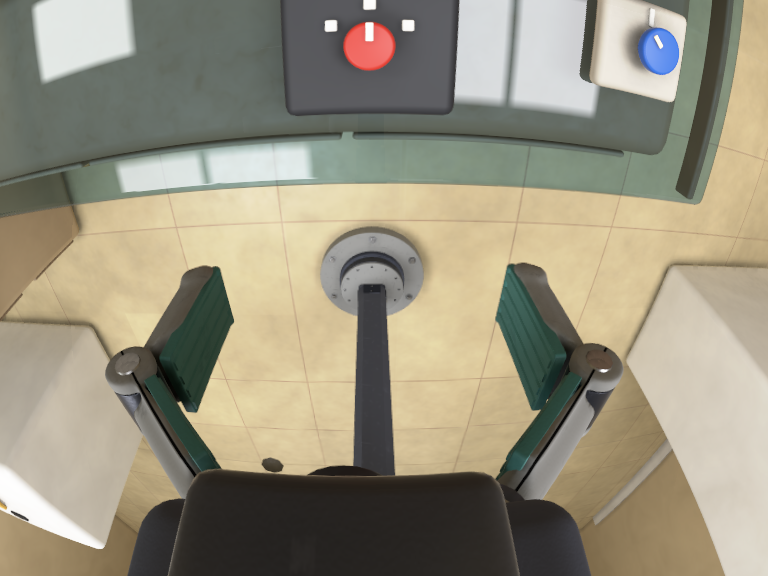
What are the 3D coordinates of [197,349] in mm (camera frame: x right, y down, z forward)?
(-55, 18, 108)

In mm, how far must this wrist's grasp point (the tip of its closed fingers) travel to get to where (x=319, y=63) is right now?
318

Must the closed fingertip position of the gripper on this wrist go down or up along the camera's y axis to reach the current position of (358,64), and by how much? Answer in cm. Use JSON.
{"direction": "up", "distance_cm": 20.8}

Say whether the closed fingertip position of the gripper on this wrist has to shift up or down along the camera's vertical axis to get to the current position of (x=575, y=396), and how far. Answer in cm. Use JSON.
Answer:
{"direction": "down", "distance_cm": 2.4}

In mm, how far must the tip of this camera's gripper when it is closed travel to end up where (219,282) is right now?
49

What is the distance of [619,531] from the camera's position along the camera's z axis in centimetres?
279.3

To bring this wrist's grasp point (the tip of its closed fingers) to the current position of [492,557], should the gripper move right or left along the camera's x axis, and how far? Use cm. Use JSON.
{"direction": "right", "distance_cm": 1.6}

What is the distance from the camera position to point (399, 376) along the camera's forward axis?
5.764 feet

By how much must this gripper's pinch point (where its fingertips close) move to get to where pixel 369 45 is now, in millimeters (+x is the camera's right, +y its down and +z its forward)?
(-6, -223, 183)

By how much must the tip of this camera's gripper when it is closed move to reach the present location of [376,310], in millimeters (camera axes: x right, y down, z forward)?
(-16, 67, 1067)

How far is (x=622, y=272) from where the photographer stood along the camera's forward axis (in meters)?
1.453

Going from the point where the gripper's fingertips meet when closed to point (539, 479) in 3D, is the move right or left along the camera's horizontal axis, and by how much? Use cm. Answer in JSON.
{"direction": "right", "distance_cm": 4.0}

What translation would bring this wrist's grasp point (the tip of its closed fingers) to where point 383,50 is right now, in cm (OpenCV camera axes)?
(0.7, -21.9, 18.6)

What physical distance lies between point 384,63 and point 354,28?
44 millimetres

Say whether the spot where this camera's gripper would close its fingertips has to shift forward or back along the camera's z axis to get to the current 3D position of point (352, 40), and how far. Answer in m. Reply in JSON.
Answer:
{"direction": "forward", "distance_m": 0.179}

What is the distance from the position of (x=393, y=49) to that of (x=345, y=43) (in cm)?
4.4

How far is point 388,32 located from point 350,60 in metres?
0.044

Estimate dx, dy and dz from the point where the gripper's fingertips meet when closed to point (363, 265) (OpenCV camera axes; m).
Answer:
(-0.058, -0.073, 1.138)

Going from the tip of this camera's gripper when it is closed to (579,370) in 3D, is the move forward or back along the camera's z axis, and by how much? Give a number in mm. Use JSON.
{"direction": "back", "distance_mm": 46}

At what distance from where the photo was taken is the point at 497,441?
2.139 metres
